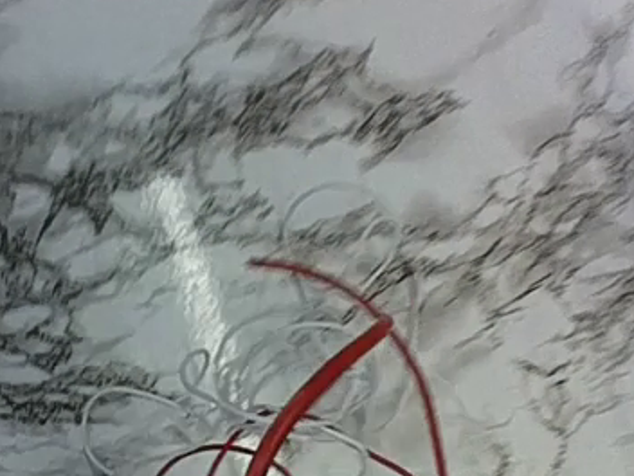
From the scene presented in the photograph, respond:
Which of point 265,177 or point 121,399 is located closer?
point 121,399

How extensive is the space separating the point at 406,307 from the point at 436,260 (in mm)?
28

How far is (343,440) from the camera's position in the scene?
0.804 feet

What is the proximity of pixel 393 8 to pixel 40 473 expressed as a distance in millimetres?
286

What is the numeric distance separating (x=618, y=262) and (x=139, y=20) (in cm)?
28.0

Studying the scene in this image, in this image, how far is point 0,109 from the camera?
0.806 feet

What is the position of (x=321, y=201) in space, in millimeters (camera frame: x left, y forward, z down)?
(-2, 272, -16)

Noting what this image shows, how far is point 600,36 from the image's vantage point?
357mm

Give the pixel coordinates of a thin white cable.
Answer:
(123, 390)

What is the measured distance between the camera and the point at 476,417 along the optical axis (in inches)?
10.35

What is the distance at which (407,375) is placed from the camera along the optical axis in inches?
10.23

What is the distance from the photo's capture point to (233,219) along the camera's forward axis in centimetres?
25.9

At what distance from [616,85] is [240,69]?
0.777 ft

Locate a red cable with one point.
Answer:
(317, 393)

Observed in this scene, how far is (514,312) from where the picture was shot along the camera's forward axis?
0.282m

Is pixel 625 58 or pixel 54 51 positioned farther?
pixel 625 58

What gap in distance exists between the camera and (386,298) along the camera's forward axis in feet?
0.877

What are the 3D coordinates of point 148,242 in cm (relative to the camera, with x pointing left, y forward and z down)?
(7.0, 24.7, 0.2)

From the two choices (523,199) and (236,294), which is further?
(523,199)
